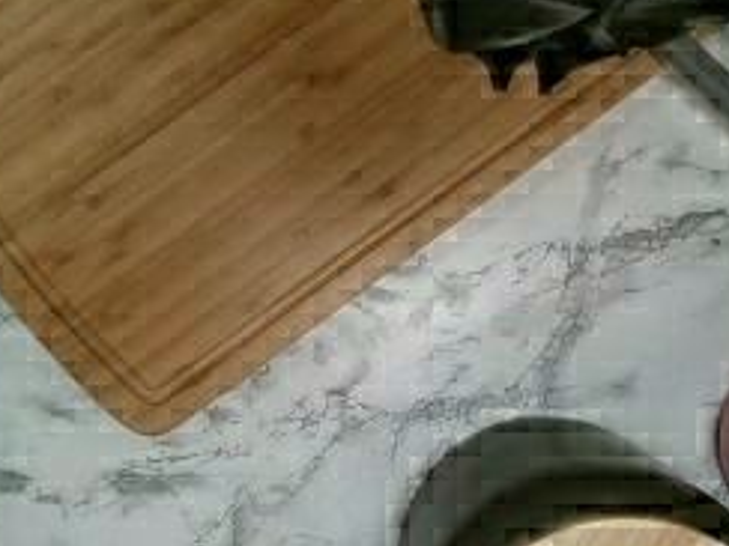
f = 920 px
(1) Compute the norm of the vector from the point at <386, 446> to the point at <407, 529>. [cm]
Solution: around 4.7 cm
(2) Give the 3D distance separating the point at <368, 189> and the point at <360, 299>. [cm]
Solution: around 6.2 cm
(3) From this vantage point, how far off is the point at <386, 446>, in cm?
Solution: around 51.5 cm
